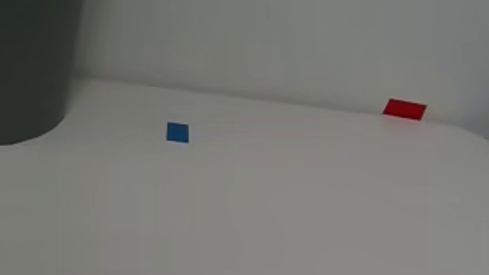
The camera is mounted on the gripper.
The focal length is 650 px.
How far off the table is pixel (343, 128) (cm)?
0.0 cm

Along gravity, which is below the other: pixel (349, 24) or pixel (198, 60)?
pixel (198, 60)

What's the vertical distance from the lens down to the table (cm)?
22.3 cm

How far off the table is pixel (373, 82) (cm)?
3.5 cm

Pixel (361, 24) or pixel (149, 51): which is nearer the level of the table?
pixel (149, 51)

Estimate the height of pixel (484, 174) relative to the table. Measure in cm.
0.0 cm

